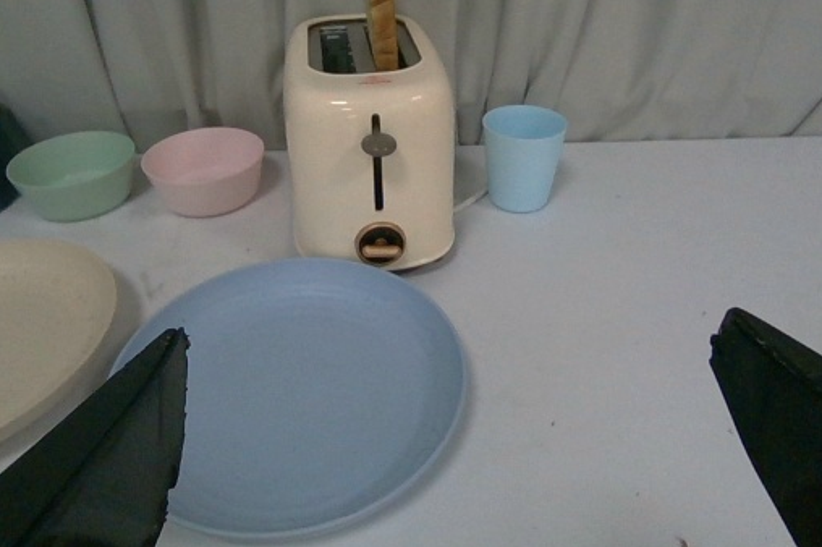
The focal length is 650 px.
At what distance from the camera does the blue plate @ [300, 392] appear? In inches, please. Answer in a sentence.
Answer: The photo places the blue plate @ [300, 392] at a depth of 16.7 in.
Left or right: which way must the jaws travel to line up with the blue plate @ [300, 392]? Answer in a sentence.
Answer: Relative to my fingers, the blue plate @ [300, 392] is on my left.
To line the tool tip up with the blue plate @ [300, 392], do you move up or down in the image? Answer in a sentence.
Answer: To point right at the blue plate @ [300, 392], the image-frame shift for the gripper is down.
